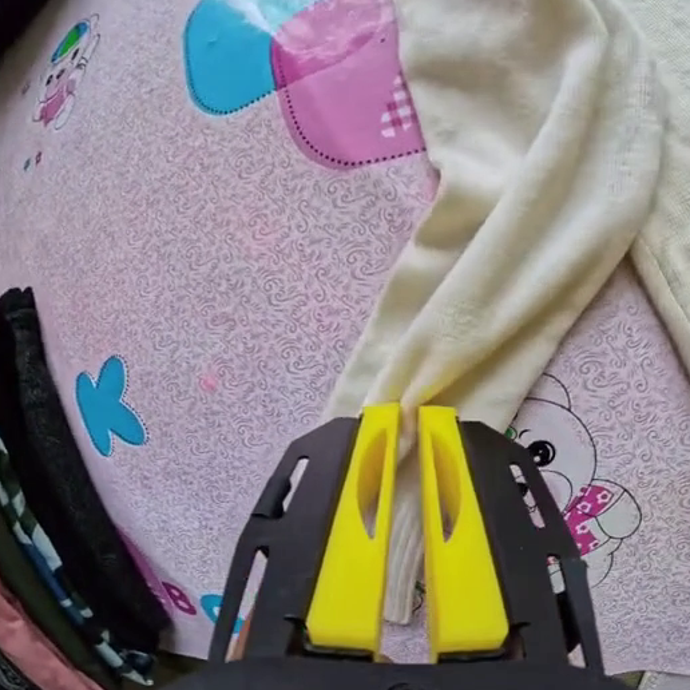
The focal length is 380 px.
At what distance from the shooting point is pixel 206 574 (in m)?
0.33

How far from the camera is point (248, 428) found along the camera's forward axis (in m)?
0.27

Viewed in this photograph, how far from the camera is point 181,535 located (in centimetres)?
33.9

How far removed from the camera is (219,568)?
32.4 cm

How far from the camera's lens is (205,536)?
1.094ft

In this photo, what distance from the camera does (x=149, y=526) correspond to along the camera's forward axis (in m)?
0.35

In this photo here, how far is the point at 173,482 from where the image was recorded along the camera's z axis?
321mm
